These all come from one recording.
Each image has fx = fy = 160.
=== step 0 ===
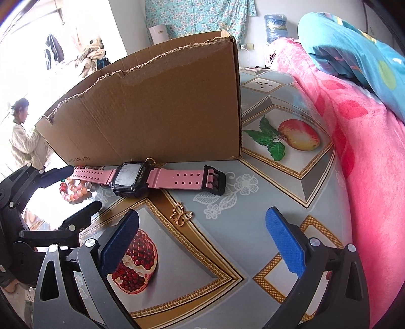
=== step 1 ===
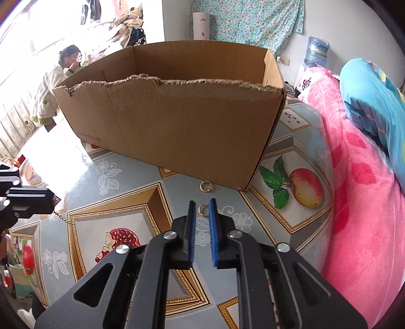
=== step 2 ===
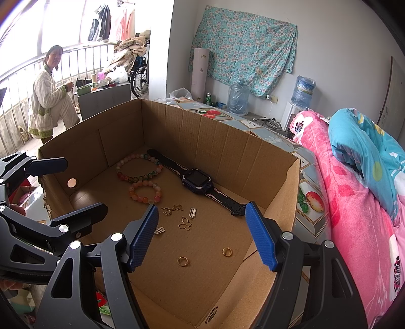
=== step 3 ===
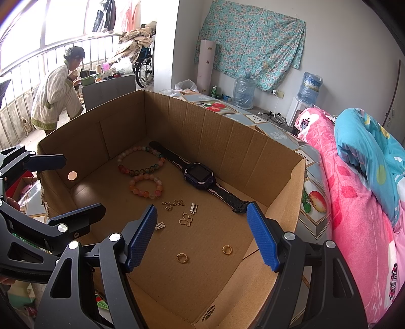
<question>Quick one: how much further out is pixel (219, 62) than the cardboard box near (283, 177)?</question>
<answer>About 160.9 cm.</answer>
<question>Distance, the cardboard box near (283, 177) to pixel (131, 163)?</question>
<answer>About 27.3 cm.</answer>
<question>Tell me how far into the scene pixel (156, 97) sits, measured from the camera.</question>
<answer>About 27.3 cm.</answer>
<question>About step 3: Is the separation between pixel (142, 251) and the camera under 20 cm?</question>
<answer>Yes.</answer>
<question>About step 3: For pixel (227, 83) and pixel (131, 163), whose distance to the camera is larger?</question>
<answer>Pixel (227, 83).</answer>
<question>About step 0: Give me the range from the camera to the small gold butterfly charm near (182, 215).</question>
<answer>About 12.9 cm.</answer>
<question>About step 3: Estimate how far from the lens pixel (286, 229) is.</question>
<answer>About 10.5 cm.</answer>
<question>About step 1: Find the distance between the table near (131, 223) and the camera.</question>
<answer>About 14.4 cm.</answer>
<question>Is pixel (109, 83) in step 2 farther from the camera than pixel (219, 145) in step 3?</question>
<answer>Yes.</answer>
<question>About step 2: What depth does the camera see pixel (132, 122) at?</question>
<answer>About 30.4 cm.</answer>
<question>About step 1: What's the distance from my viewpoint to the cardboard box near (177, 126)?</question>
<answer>About 12.2 cm.</answer>
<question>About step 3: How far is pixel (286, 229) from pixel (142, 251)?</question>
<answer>About 10.5 cm.</answer>
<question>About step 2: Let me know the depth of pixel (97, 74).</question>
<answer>About 125.7 cm.</answer>
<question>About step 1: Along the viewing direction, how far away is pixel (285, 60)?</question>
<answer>About 135.1 cm.</answer>
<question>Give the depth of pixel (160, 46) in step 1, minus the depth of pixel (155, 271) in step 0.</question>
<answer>14.9 cm.</answer>
